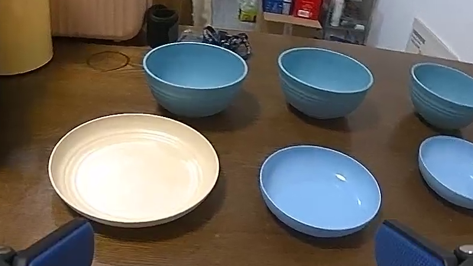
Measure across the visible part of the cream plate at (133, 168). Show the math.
Actual size ≈ 20.3 cm
Edge pixels: (48, 170), (219, 170)
Size in pixels = 219 − 48 = 171 px
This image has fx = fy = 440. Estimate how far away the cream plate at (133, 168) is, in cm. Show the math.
Distance = focal length × actual size / size in pixels = 440 × 20.3 / 171 = 52.2 cm
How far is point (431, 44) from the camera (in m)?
1.702
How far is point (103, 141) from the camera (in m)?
0.554
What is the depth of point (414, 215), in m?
0.526
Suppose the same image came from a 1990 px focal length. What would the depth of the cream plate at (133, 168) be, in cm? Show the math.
Distance = focal length × actual size / size in pixels = 1990 × 20.3 / 171 = 236.2 cm
